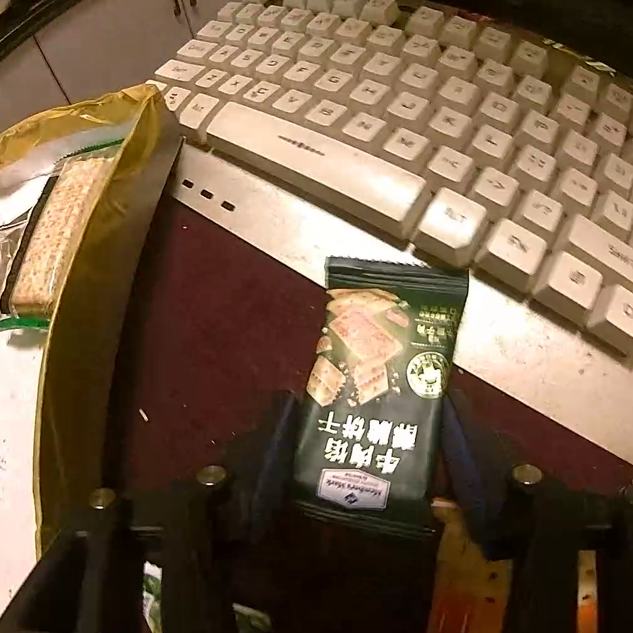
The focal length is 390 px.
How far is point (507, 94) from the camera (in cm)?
14.4
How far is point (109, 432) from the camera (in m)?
0.120
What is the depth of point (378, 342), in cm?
12.5
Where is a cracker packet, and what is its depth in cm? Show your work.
Pixel: (370, 419)
Opposite edges: (307, 385), (441, 404)
Size in pixels = sqrt((441 - 307)**2 + (404 - 385)**2) = 135 px
Physical size ~ 4.2 cm
Depth = focal length * physical size / size in pixels = 390 * 4.2 / 135 = 12.1 cm
